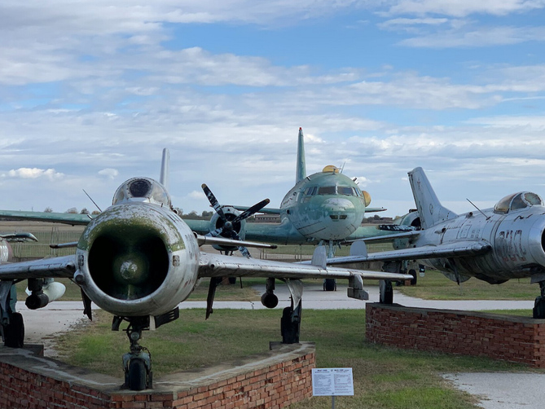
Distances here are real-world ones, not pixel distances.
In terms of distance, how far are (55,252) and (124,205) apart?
38.4 metres

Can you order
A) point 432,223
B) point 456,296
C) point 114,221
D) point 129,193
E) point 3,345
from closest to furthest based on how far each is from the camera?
point 114,221, point 129,193, point 3,345, point 432,223, point 456,296

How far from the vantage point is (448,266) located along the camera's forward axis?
15.9 meters

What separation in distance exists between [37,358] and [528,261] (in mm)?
9241

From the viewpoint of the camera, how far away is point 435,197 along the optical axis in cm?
2009

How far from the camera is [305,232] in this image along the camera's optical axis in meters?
28.6

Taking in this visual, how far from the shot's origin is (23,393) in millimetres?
8824

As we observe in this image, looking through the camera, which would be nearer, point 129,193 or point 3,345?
point 129,193

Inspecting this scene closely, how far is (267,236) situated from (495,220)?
16.7 m

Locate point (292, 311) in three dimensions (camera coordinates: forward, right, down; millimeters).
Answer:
(11292, 336, 1842)

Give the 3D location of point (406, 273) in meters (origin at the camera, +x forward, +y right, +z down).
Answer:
(16.20, 3.31, 1.70)

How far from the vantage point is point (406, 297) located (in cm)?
2608

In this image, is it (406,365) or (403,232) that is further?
(403,232)

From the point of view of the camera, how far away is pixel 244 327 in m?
17.8

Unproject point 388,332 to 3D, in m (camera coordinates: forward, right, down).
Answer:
(15.25, 2.70, 2.98)

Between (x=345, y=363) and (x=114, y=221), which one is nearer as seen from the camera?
(x=114, y=221)

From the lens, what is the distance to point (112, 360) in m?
12.9

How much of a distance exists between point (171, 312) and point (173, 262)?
2542 millimetres

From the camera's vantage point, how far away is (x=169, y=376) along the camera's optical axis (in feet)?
27.4

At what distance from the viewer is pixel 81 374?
27.5 ft

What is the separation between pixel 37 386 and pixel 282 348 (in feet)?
12.6

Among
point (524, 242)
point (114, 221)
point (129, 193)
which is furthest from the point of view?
point (524, 242)

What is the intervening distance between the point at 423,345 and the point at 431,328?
1.51 ft
